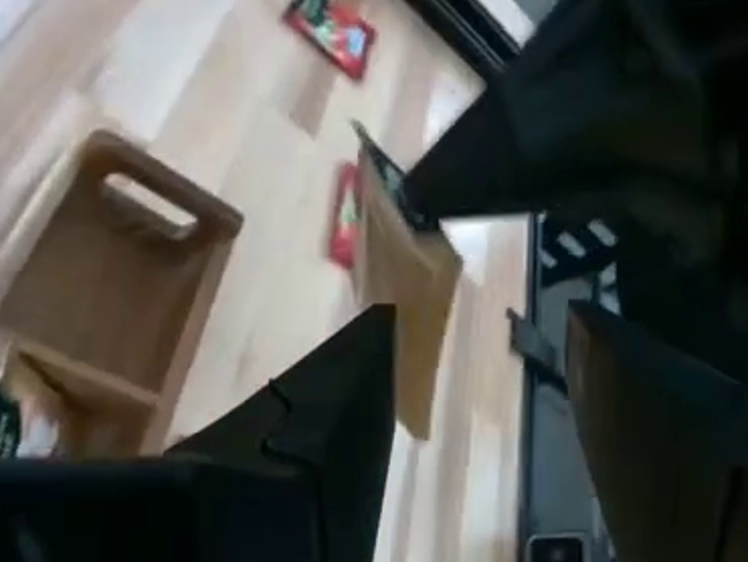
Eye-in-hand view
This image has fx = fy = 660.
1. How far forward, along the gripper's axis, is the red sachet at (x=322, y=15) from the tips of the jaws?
16.1 in more.
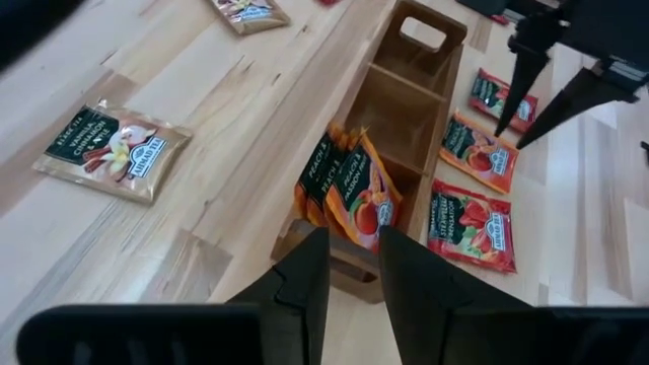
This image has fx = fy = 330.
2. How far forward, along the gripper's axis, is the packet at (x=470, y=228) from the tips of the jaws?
5.6 in more.
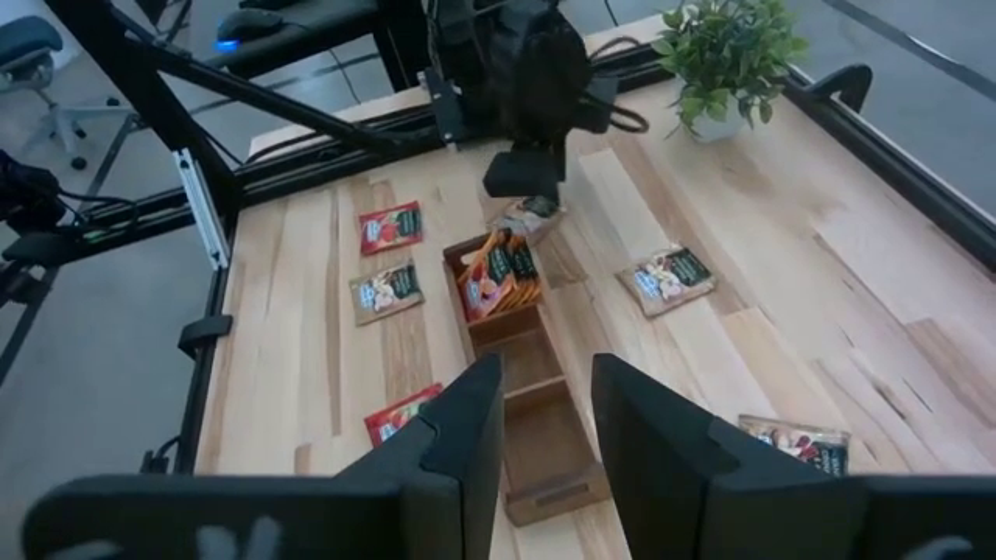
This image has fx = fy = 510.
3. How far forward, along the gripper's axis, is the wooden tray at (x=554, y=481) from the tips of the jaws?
6.6 in more.
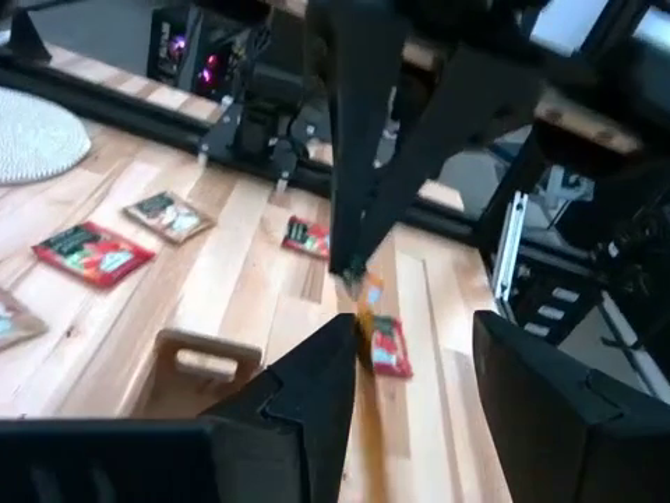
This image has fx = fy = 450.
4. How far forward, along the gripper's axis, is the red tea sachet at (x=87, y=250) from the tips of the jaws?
11.1 in more.
